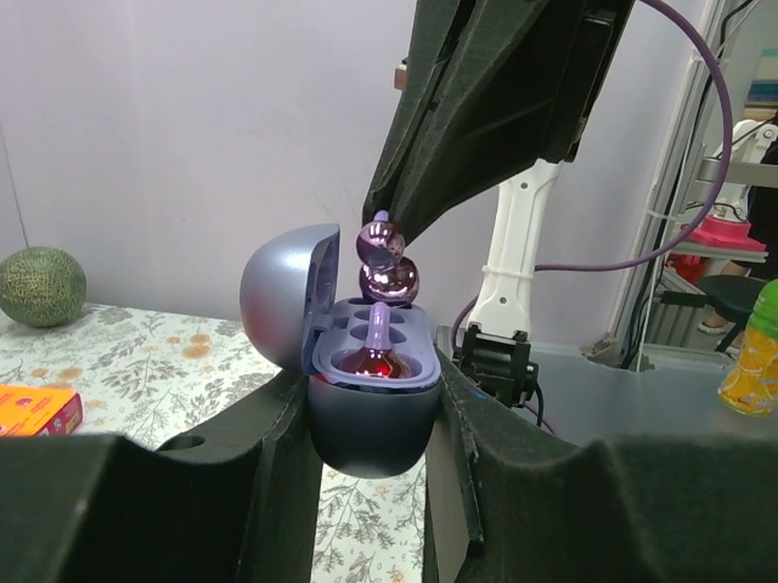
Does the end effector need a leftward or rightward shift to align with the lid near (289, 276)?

Left.

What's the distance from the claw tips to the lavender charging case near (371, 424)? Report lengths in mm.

62mm.

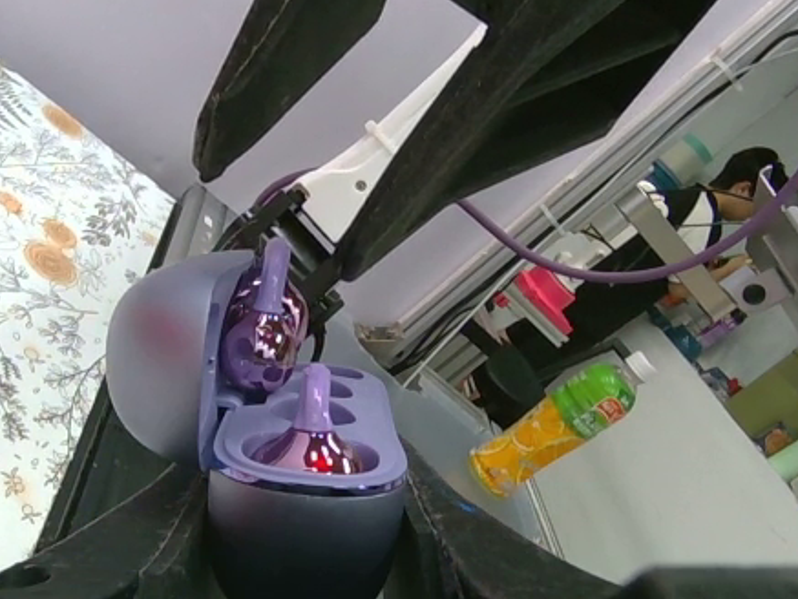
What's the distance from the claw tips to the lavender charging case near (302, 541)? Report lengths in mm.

60mm.

